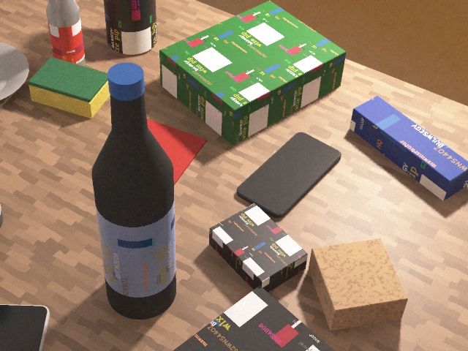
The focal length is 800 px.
What depth would a depth sensor at the camera report for the phone seen at (289, 175)? Reply in plain English. -> Looking through the camera, the phone seen at (289, 175) is about 99.9 cm away.
Depth check: is the box seen at (251, 70) in front of the bottle seen at (134, 204) from the camera's point of view? -> no
How far is pixel (432, 188) beyond pixel (350, 312) as seen from the camera? Reply in plain English. -> From the viewpoint, pixel (432, 188) is farther than pixel (350, 312) by approximately 16.2 cm.
Do you think pixel (443, 56) or pixel (162, 0) is closer to the camera? Reply in plain English. -> Depth-wise, of pixel (443, 56) and pixel (162, 0), the nearer is pixel (162, 0).
Between the phone seen at (289, 175) and the box seen at (251, 70), how far is it? Reply in plain English. -> The distance separating the box seen at (251, 70) and the phone seen at (289, 175) is roughly 15.8 cm.
